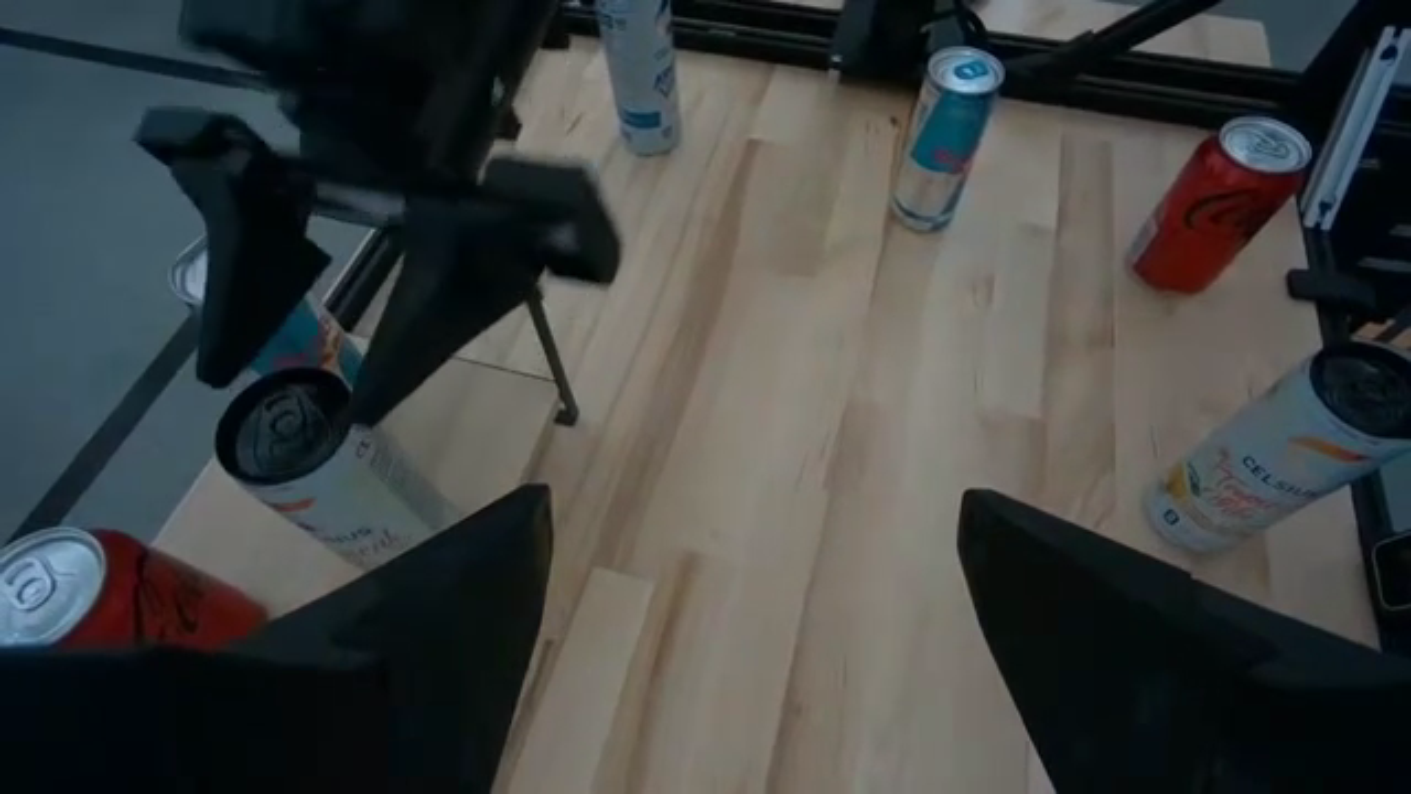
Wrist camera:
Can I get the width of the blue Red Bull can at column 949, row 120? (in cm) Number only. 4.9
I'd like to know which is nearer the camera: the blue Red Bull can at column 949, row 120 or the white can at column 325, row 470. white can
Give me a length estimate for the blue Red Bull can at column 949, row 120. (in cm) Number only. 13.9
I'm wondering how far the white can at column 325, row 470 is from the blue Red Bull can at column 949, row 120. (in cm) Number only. 46.0
